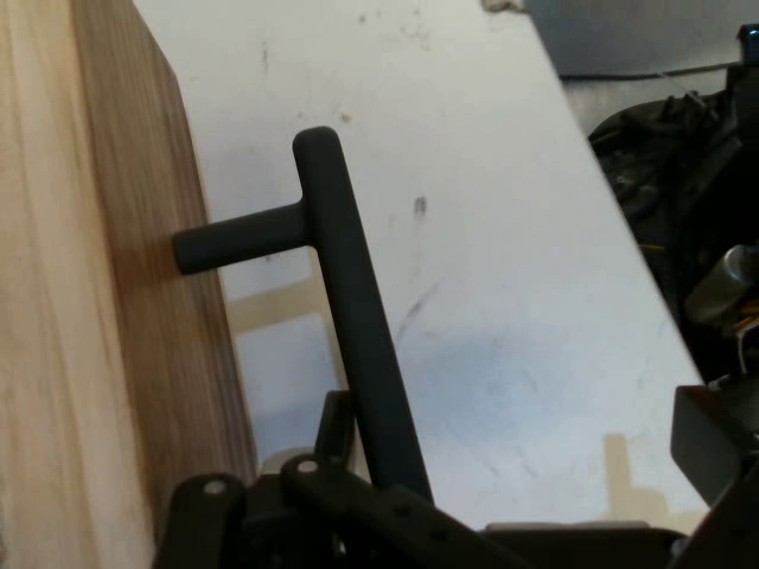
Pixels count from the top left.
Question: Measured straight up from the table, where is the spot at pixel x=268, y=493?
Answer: It's 12.5 centimetres up.

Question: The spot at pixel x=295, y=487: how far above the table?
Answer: Its height is 13.2 centimetres.

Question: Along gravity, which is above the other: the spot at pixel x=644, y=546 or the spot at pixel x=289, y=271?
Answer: The spot at pixel x=644, y=546 is higher.

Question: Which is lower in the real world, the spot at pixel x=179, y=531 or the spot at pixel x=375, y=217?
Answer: It's the spot at pixel x=375, y=217.

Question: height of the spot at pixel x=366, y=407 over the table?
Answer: Its height is 8.5 centimetres.

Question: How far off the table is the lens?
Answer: The camera is at 25.8 centimetres.

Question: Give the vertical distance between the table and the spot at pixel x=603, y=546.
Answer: Its height is 14.1 centimetres.

